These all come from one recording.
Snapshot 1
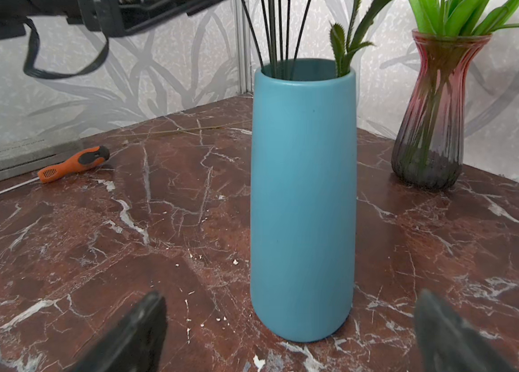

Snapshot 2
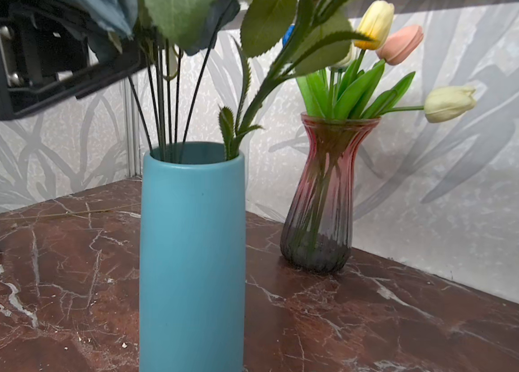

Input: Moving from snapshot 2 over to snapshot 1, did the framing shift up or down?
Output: down
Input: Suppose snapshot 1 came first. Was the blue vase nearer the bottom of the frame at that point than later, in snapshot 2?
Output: no
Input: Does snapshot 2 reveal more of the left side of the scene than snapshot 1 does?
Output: no
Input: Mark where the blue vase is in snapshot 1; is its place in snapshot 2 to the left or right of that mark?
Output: left
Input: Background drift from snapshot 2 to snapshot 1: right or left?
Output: right
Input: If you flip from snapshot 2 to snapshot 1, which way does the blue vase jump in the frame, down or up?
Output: up
